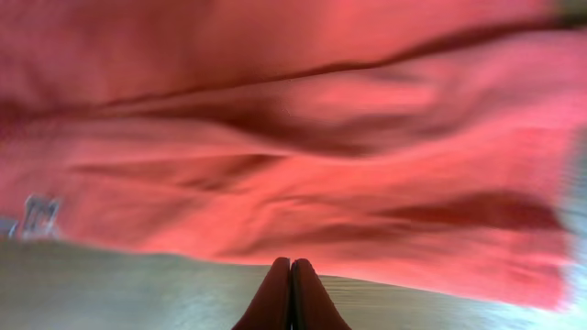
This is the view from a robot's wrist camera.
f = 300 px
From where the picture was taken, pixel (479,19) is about 13.9cm away.
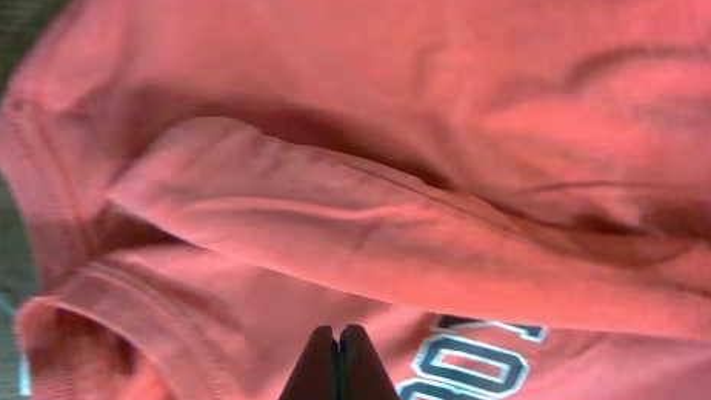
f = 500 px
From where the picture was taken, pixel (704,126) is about 25.1cm away.
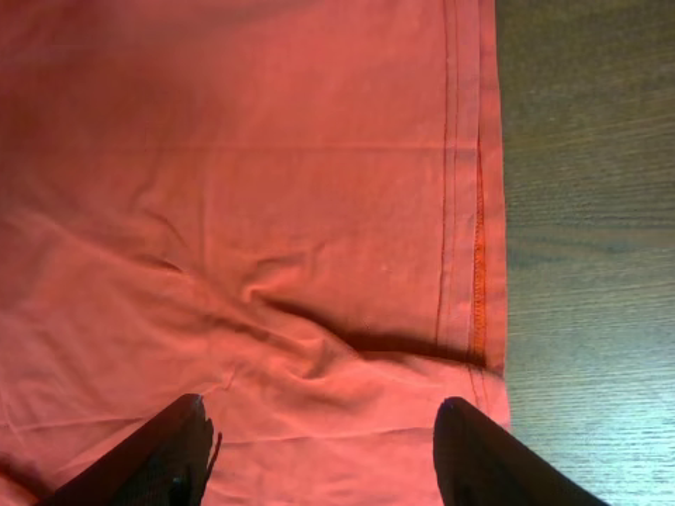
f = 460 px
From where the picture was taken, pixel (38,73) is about 31.5cm away.
